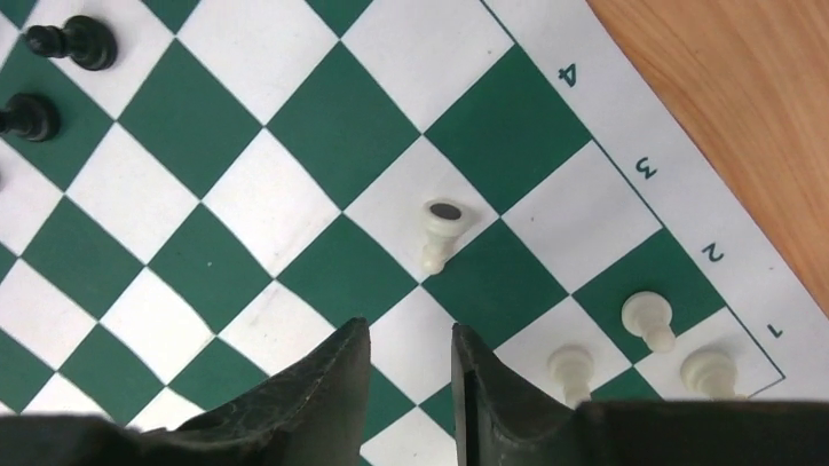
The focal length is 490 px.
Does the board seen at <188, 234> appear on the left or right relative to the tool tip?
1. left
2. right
1.
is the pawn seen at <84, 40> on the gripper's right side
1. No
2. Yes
1.
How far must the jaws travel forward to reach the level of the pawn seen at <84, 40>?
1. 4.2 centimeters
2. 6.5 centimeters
2.
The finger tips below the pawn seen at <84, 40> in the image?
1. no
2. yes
2.
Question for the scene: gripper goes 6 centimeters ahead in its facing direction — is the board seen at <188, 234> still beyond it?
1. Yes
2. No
2.
